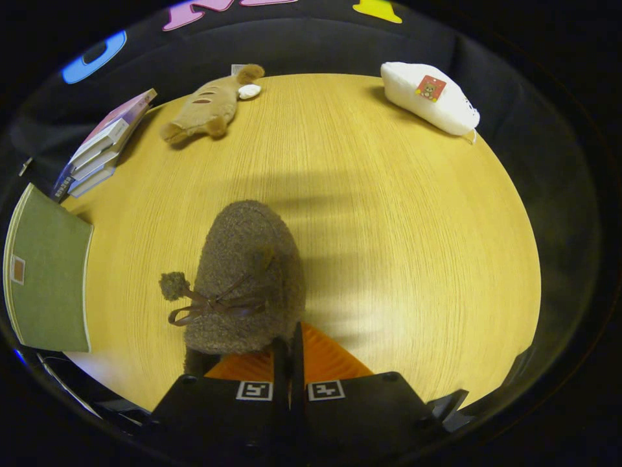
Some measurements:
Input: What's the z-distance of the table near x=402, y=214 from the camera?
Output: 215mm
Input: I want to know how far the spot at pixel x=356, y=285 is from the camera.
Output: 187mm
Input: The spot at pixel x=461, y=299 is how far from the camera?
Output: 172mm
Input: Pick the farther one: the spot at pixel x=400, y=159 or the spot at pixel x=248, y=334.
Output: The spot at pixel x=400, y=159
